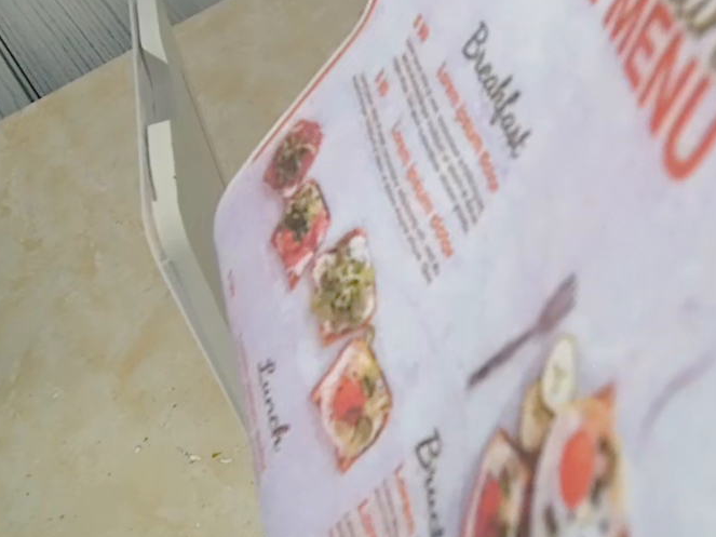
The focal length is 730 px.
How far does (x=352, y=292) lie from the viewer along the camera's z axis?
13.7 centimetres

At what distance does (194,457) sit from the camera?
1.490 feet

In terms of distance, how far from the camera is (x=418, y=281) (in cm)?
12.1

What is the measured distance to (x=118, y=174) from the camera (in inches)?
25.23

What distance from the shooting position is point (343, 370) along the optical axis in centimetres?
13.3

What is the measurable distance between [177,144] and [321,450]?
6.71 inches

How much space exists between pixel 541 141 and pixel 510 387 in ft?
0.098

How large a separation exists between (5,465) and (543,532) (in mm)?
499

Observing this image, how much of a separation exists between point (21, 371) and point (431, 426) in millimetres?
508

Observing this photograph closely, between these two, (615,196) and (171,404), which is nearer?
(615,196)

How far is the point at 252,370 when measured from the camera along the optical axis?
15.8 centimetres

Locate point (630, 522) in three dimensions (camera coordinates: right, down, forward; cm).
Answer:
(2.7, 2.3, 7.1)

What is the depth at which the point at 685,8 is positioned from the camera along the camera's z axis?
6.3 cm

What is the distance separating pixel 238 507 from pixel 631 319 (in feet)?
1.247

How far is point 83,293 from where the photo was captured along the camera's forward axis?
572 millimetres

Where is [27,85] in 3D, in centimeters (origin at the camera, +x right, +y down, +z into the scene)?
(-33.1, -17.6, 77.7)

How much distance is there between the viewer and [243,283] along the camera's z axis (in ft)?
0.554

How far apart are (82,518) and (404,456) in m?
0.401

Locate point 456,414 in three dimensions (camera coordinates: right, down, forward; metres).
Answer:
(0.015, 0.019, 0.104)
